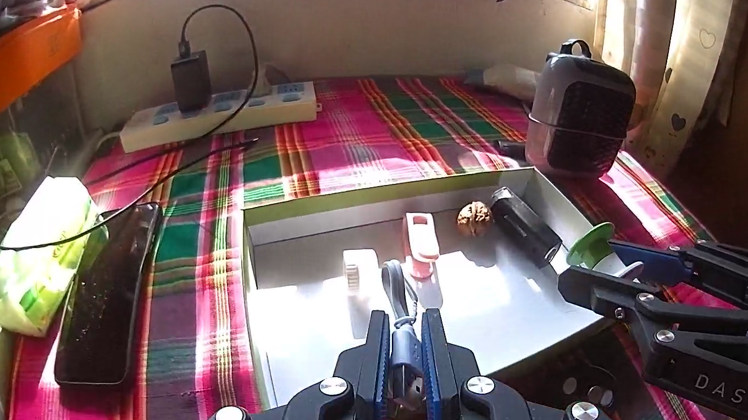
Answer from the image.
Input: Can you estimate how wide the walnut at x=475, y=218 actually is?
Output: 2.7 cm
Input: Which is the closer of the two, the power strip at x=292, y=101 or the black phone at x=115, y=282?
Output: The black phone
